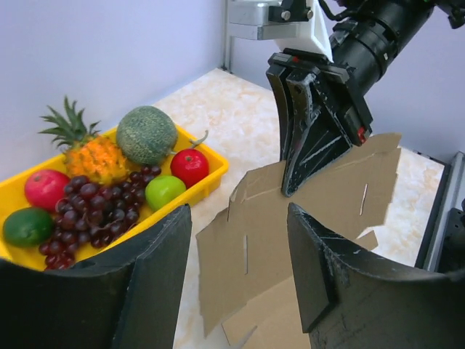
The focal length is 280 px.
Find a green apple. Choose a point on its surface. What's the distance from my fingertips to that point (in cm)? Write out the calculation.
Where the fingertips would meet: at (238, 211), depth ≈ 14.9 cm
Green apple: at (163, 189), depth ≈ 49.1 cm
Ahead = object depth - fingertip depth = 49.1 - 14.9 = 34.2 cm
Right of the fingertips ≈ -12.6 cm
Down from the fingertips ≈ 0.6 cm
Distance = √(ahead² + right² + down²) = √(34.2² + (-12.6)² + 0.6²) = 36.5 cm
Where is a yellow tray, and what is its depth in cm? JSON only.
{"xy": [13, 200], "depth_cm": 49.4}
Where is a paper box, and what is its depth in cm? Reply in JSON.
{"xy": [244, 273], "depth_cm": 31.9}
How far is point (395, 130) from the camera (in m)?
0.757
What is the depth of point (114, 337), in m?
0.067
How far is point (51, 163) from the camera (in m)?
0.520
